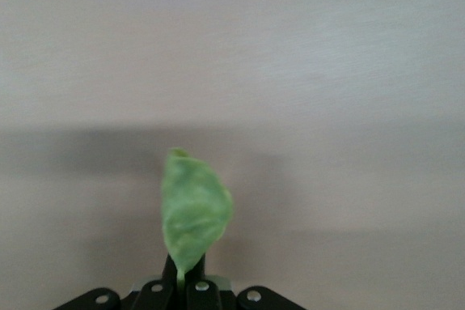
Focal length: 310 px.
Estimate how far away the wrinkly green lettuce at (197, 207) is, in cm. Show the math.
Actual span ≈ 4.7 cm
Edge pixels: (197, 159), (197, 262)
Apparent span = 262 - 159 = 103 px
Depth = focal length · actual span / apparent span = 310 · 4.7 / 103 = 14.1 cm
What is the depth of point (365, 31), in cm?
17.4
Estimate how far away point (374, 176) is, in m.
0.184
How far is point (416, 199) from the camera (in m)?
0.184
